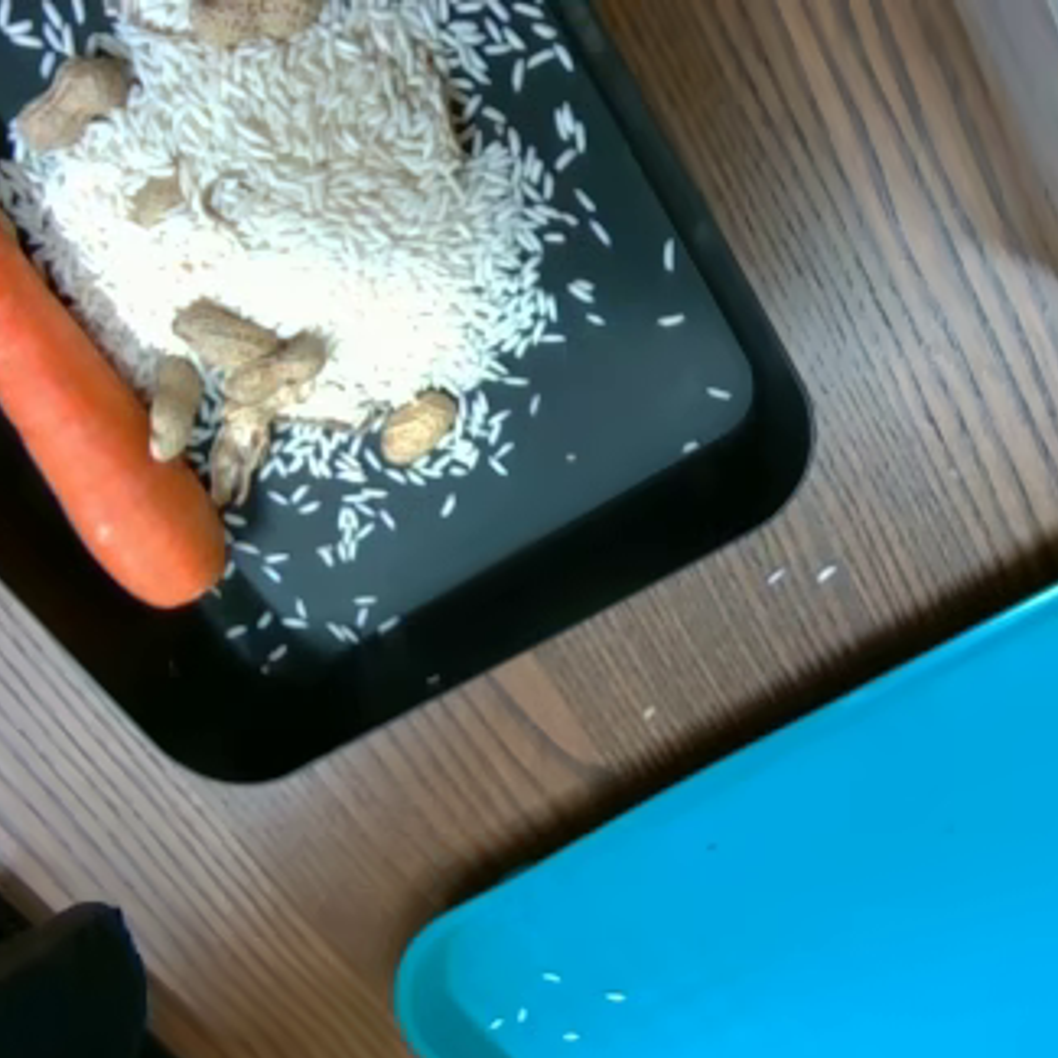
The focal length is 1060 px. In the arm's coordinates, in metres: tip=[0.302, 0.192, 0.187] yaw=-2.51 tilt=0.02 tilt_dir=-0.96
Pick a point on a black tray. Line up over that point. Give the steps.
Black tray: at (652, 467)
Spot straight below the gripper: (643, 397)
Offset right in the image ~ 0.003 m
Offset up in the image ~ -0.018 m
Image right, in the arm's axes = (cos(yaw), sin(yaw)) = (cos(-2.51), sin(-2.51)) = (-0.807, -0.590)
Image up, in the arm's axes = (-sin(yaw), cos(yaw)) = (0.590, -0.807)
Move = offset right * image right + offset up * image up = 0.003 * (-0.807, -0.590) + (-0.018) * (0.590, -0.807) = (-0.013, 0.013) m
Target = tip + move = (0.302, 0.192) + (-0.013, 0.013) = (0.289, 0.205) m
Distance to move = sqrt((-0.013)**2 + 0.013**2) = 0.018 m
Lined up to begin with (within 0.02 m)? 0.018 < 0.02, so yes
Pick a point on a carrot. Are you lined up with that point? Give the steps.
Carrot: at (131, 499)
Spot straight below the gripper: (643, 397)
Offset right in the image ~ -0.123 m
Offset up in the image ~ -0.019 m
Image right, in the arm's axes = (cos(yaw), sin(yaw)) = (cos(-2.51), sin(-2.51)) = (-0.807, -0.590)
Image up, in the arm's axes = (-sin(yaw), cos(yaw)) = (0.590, -0.807)
Move = offset right * image right + offset up * image up = -0.123 * (-0.807, -0.590) + (-0.019) * (0.590, -0.807) = (0.088, 0.088) m
Target = tip + move = (0.302, 0.192) + (0.088, 0.088) = (0.390, 0.280) m
Distance to move = sqrt(0.088**2 + 0.088**2) = 0.124 m
Lined up (within 0.02 m)? 0.124 >= 0.02, so no
